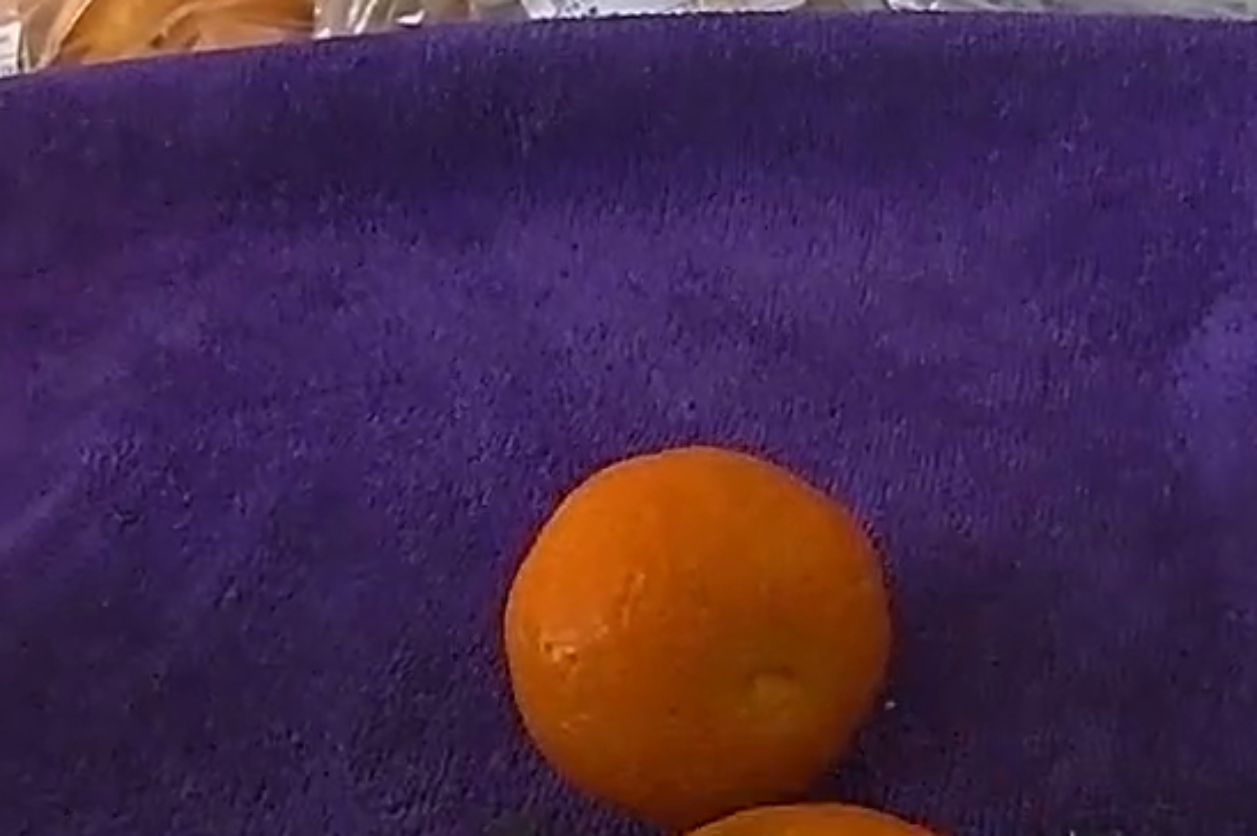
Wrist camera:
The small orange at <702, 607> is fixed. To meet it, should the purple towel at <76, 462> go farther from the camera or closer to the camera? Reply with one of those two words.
Closer
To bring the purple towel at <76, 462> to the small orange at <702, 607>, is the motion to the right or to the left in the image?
Right
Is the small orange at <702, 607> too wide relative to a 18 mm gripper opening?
Yes
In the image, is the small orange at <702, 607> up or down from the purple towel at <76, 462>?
Down
